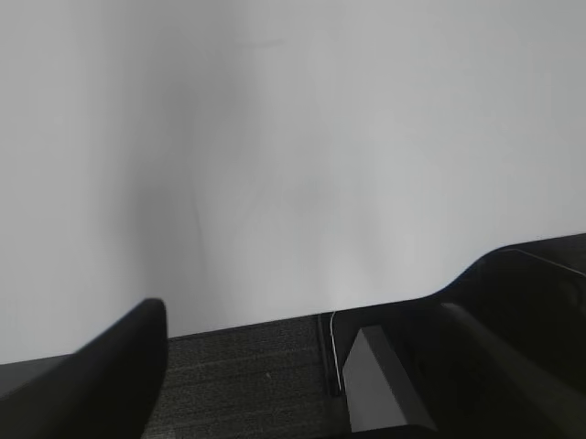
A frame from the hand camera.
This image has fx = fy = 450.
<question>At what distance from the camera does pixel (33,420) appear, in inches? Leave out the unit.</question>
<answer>2.7</answer>
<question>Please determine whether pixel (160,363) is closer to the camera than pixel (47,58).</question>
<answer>yes</answer>
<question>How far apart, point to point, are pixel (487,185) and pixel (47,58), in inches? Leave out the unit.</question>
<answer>11.1</answer>
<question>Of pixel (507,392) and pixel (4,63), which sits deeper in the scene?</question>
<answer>pixel (4,63)</answer>
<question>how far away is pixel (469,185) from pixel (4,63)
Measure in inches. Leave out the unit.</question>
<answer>11.7</answer>
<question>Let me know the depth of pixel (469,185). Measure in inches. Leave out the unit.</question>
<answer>10.9</answer>
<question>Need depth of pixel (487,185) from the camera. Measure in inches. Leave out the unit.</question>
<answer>10.9</answer>
